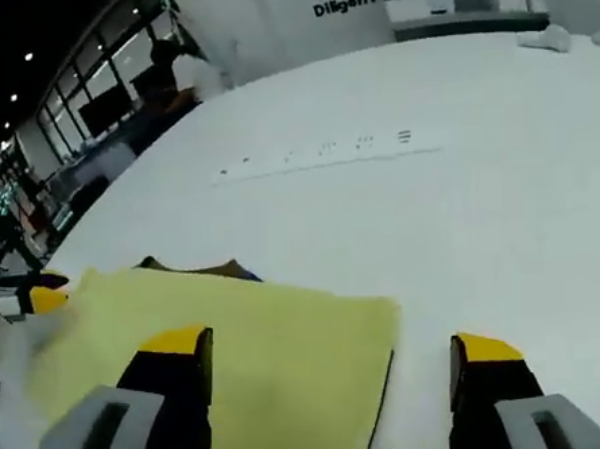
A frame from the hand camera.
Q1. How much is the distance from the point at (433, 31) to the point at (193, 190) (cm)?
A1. 220.3

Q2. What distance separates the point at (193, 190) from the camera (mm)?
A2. 365

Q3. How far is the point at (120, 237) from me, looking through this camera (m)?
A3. 0.360

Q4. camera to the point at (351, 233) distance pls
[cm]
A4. 20.3

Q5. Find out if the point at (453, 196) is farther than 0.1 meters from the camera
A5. yes

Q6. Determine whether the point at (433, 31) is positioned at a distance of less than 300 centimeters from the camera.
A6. yes

